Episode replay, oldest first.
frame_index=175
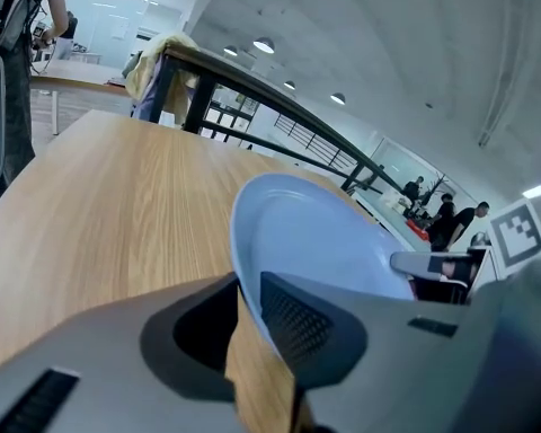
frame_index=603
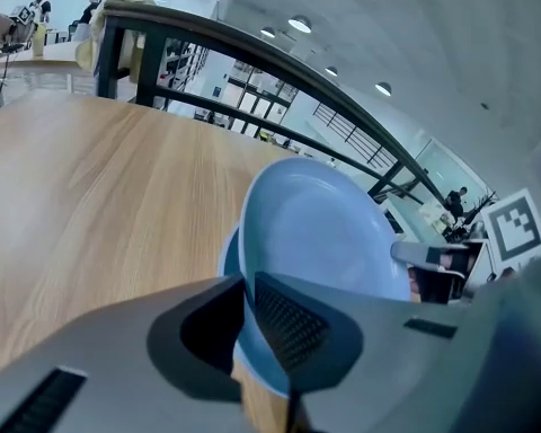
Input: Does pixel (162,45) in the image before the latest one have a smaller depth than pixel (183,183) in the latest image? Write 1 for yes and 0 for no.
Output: 0
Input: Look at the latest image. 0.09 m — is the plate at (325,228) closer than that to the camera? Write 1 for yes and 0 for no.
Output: 0
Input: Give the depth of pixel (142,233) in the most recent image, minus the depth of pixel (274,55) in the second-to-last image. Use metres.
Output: -4.12 m.
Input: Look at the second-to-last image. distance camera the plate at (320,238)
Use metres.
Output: 0.20 m.
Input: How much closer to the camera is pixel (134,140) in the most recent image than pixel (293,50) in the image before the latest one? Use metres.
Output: 3.49 m.
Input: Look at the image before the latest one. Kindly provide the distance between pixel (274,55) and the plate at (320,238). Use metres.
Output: 6.78 m.
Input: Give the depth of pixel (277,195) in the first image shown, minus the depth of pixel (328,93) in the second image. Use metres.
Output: -0.29 m.
